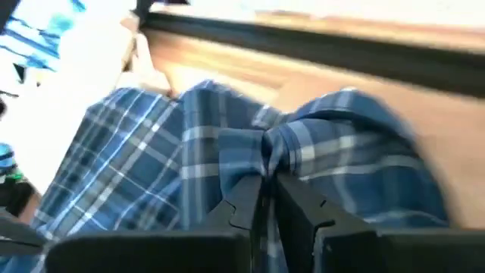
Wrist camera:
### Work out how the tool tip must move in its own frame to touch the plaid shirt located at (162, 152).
left 7.8 cm, down 2.5 cm and forward 8.5 cm

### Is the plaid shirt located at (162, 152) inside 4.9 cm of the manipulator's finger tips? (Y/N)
N

